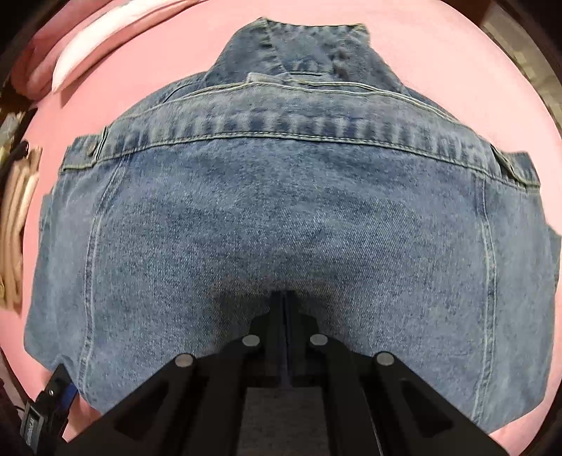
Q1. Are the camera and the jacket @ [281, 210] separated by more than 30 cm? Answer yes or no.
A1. No

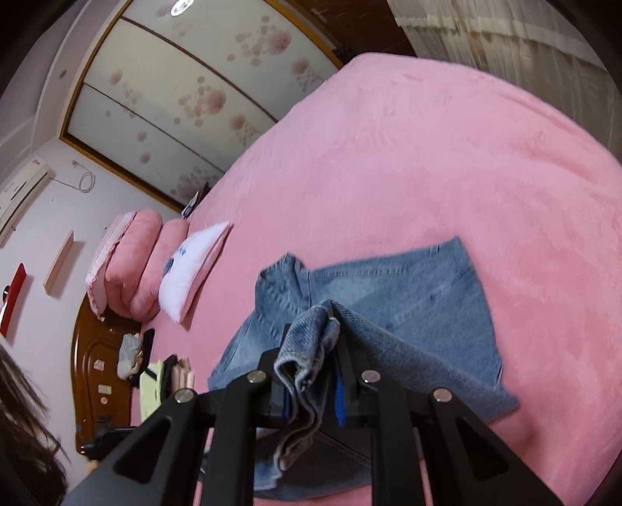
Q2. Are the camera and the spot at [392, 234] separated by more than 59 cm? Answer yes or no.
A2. No

